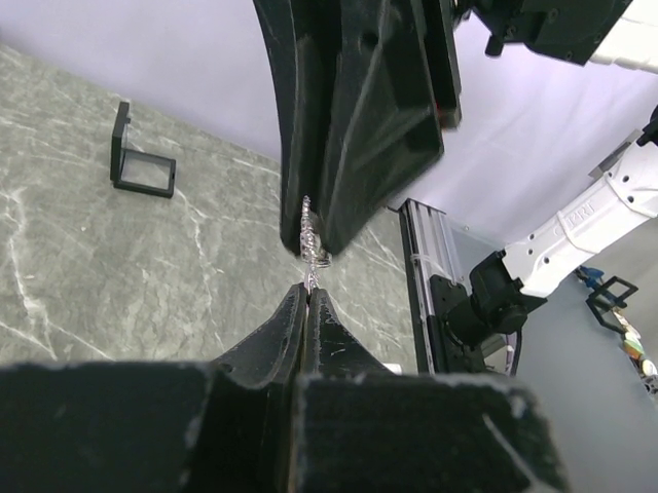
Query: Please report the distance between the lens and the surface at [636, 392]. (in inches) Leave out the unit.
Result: 29.0
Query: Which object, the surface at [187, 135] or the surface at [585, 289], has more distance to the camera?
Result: surface at [585, 289]
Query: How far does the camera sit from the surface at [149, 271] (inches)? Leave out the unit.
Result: 17.3
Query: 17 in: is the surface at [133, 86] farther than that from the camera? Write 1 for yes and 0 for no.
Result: 1
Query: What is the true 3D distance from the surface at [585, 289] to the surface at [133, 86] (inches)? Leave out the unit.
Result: 39.5
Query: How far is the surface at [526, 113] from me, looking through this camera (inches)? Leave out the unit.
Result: 26.6
